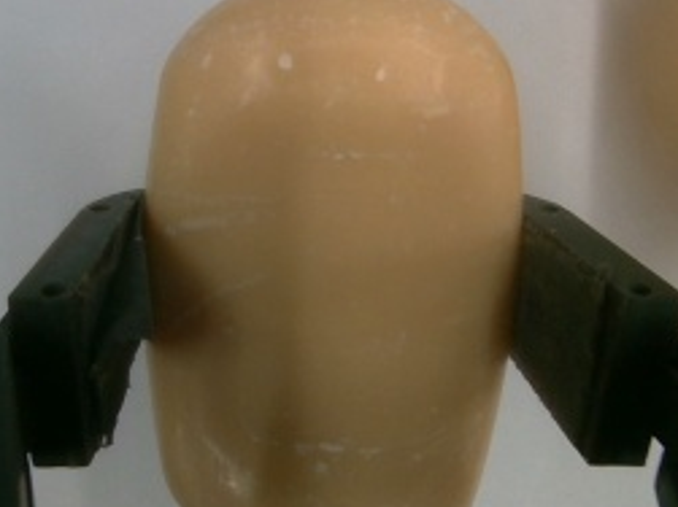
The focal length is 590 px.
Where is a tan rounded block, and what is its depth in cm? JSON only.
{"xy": [333, 184], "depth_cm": 7.1}
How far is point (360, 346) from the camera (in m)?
0.076
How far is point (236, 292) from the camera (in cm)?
7.7
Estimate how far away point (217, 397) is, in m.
0.081
